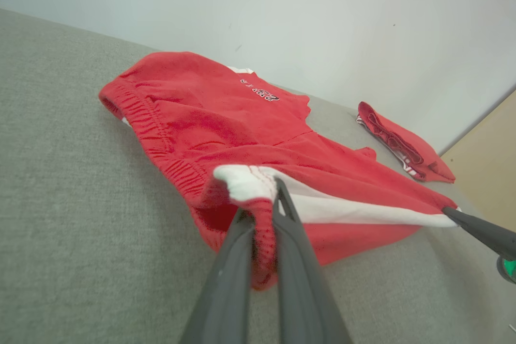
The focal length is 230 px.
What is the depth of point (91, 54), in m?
0.238
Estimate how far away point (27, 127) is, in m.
0.149
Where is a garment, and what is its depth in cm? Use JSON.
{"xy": [426, 166], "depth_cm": 40.2}
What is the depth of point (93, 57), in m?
0.237
